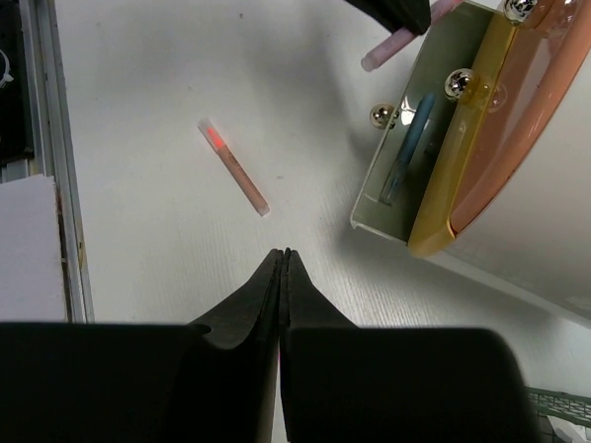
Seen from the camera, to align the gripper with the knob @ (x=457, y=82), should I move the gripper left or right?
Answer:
right
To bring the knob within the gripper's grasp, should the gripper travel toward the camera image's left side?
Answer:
no
